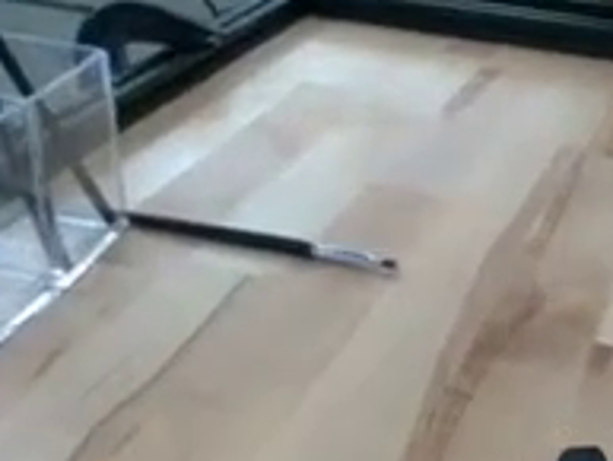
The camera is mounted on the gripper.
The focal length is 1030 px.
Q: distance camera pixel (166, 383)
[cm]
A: Around 37.5 cm.
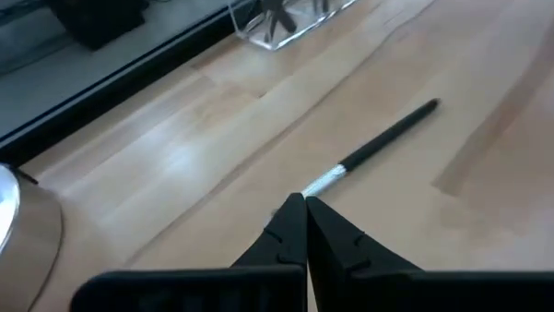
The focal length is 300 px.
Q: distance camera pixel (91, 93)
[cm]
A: Around 24.0 cm.
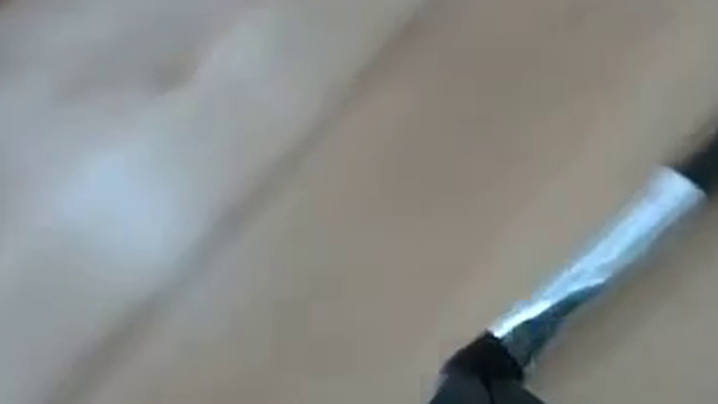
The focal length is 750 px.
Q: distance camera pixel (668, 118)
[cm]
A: Around 12.8 cm.
